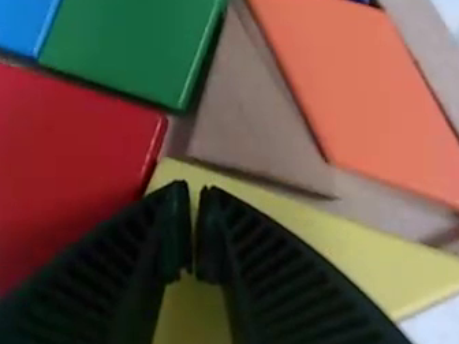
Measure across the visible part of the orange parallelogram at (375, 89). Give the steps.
True size ≈ 2.7 cm
Edges: (310, 126), (416, 67)
Apparent size = √((416 − 310)² + (126 − 67)²) = 121 px
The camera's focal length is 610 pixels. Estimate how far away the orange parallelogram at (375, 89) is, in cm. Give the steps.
Depth = focal length × true size ÷ apparent size = 610 × 2.7 ÷ 121 = 13.6 cm
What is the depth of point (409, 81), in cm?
13.6
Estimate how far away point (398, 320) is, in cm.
12.8
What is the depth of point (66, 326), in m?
0.09
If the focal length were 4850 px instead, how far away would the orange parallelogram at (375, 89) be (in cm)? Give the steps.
Depth = focal length × true size ÷ apparent size = 4850 × 2.7 ÷ 121 = 108.2 cm
